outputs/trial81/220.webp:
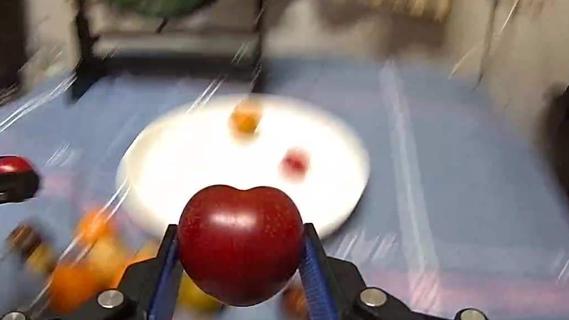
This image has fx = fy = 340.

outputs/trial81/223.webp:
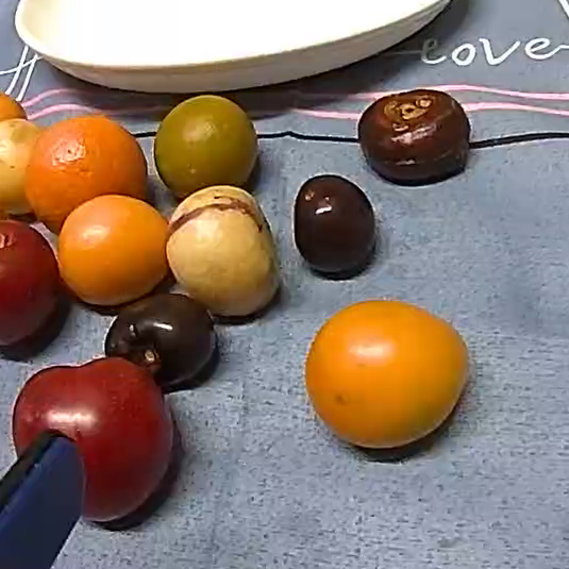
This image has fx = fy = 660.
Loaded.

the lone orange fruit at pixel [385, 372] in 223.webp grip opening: 0.040 m
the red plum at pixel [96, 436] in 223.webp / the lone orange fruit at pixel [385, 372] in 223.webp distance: 0.069 m
